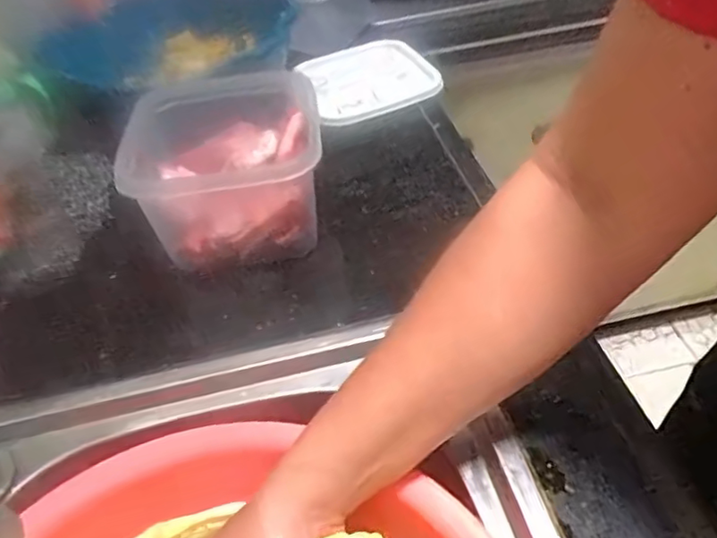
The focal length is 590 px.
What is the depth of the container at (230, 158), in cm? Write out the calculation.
Edge pixels: (114, 158), (320, 158)
Physical size ≈ 17.8 cm
Apparent size = 320 - 114 = 206 px
Depth = focal length · physical size / apparent size = 590 · 17.8 / 206 = 51.0 cm
